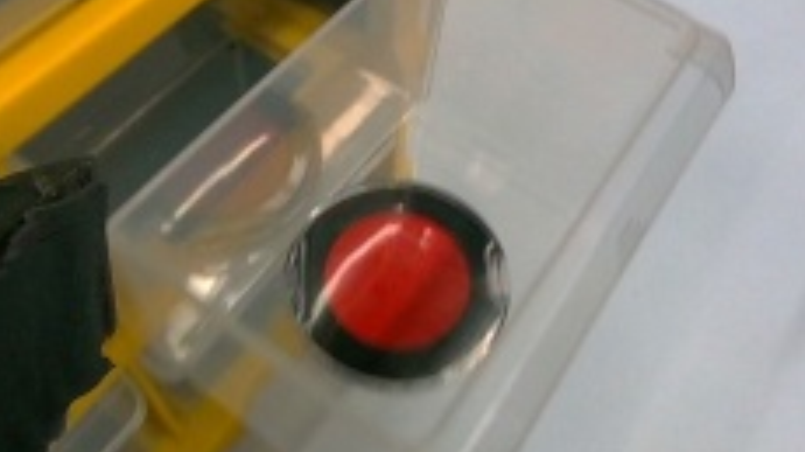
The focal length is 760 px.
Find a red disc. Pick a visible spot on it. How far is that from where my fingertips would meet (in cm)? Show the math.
Where the fingertips would meet: at (478, 212), depth ≈ 11.4 cm
Red disc: at (393, 261), depth ≈ 21.4 cm
Forward = object depth - fingertip depth = 21.4 - 11.4 = 10.0 cm
Right of the fingertips ≈ -1.5 cm
Down from the fingertips ≈ 2.0 cm
Straight-line distance = √(forward² + right² + down²) = √(10.0² + (-1.5)² + 2.0²) = 10.3 cm
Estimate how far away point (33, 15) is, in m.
0.13
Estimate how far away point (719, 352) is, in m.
0.34
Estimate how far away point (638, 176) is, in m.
0.14
